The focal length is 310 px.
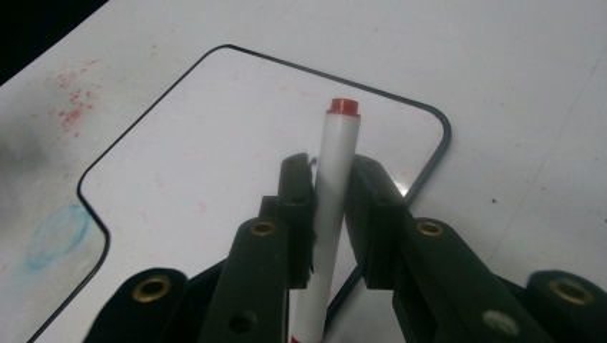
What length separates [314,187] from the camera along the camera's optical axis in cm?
9.7

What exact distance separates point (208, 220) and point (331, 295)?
0.078 m

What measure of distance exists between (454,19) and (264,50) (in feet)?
0.435

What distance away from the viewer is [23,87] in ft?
1.130

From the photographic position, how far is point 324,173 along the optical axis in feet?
0.306

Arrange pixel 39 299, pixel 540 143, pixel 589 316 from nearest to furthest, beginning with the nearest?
pixel 589 316, pixel 540 143, pixel 39 299

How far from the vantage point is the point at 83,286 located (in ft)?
0.560

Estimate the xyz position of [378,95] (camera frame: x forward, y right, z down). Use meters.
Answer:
(0.176, 0.043, -0.043)

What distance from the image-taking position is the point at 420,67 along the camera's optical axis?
0.181 metres

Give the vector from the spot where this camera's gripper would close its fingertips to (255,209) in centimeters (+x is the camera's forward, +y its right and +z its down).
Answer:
(4.9, -3.3, 1.3)

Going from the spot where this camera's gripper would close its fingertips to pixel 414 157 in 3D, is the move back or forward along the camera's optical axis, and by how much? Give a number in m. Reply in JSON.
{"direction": "forward", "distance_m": 0.036}

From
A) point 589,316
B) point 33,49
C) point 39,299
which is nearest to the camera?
point 589,316

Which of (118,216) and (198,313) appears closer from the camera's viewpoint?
(198,313)

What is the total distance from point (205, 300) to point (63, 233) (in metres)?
0.198

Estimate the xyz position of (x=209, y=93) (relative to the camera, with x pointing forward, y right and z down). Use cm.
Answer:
(22.7, -6.8, -5.7)

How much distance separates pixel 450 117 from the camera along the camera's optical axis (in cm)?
15.8

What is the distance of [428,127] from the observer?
0.508ft

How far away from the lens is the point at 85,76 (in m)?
0.312

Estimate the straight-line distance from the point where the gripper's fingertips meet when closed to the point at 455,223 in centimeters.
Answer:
6.1

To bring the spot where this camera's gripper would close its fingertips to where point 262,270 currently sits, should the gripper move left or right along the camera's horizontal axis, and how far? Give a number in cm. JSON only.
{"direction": "left", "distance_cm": 1.7}

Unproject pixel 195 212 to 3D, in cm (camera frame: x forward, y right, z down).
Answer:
(17.3, -6.0, 2.3)

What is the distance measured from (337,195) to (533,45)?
0.502ft

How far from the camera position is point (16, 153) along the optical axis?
0.276m

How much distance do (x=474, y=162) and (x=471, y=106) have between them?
0.110ft

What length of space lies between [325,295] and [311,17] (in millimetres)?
214

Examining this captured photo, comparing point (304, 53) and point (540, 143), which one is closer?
point (540, 143)

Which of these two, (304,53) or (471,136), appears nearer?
(471,136)
